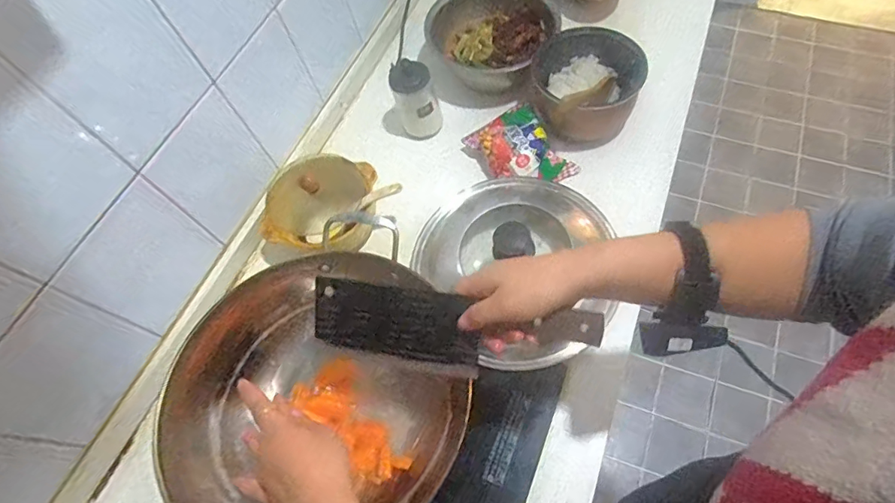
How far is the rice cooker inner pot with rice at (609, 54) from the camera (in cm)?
81.3
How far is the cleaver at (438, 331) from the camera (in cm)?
46.9
